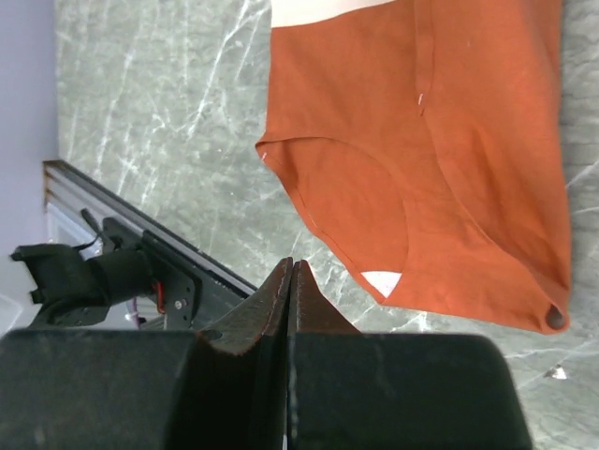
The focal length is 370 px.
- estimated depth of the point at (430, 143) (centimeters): 24.5
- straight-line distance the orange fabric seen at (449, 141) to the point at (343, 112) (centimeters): 8.3
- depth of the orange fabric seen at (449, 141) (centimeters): 23.8
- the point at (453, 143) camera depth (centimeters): 23.7
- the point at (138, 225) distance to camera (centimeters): 47.5
